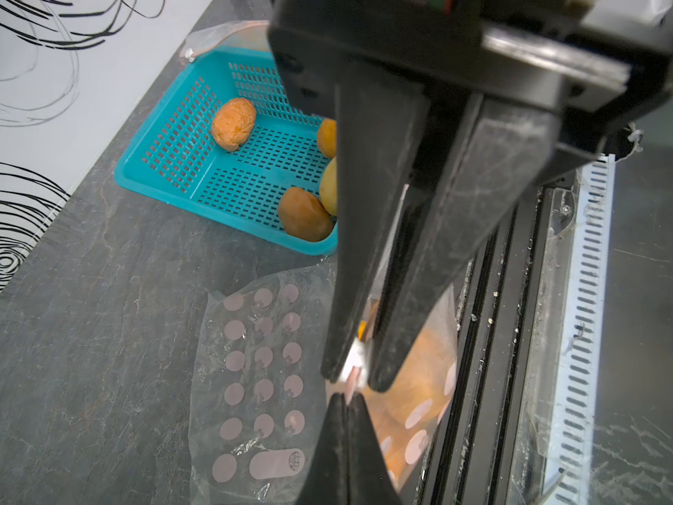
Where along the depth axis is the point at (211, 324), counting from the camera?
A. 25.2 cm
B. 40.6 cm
B
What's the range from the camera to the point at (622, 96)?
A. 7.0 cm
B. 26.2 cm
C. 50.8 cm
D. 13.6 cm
A
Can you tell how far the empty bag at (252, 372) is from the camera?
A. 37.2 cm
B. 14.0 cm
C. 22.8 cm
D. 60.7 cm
A
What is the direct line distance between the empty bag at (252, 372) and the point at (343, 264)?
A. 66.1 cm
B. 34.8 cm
B
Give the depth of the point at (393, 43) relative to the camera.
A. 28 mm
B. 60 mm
B
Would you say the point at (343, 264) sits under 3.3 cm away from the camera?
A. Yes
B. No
B
